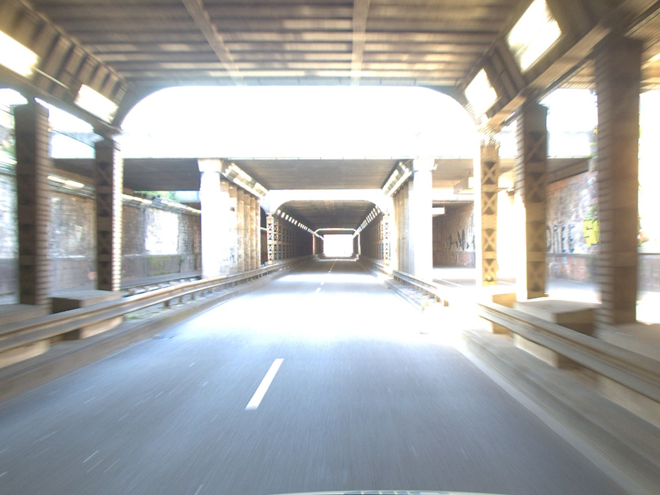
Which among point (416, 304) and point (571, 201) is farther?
point (571, 201)

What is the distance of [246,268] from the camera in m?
32.4

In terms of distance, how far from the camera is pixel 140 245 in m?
36.3

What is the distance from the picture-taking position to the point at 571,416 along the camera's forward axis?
600cm

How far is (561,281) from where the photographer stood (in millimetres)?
26724

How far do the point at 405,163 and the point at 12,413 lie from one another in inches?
769

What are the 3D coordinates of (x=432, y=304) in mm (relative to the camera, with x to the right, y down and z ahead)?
(2685, 1418, 17244)

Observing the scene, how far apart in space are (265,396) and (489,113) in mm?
7552

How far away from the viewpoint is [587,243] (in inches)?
960

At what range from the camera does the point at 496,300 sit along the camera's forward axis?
436 inches

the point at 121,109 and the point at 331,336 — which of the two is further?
the point at 121,109

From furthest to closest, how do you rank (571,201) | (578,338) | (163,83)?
(571,201)
(163,83)
(578,338)

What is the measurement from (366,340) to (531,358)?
383cm

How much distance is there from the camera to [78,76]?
11.5 meters

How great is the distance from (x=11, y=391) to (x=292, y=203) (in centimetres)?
3947

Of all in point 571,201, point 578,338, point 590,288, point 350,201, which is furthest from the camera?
point 350,201

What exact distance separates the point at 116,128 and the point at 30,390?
6.90 metres

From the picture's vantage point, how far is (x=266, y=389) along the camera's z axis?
24.8ft

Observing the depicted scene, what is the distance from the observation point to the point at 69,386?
8.27 metres

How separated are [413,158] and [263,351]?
14721mm

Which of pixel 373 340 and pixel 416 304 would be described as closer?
pixel 373 340

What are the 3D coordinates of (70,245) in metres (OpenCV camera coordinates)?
(-10.32, -0.08, 27.07)

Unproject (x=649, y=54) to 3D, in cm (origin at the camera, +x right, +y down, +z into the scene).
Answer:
(337, -194, 685)
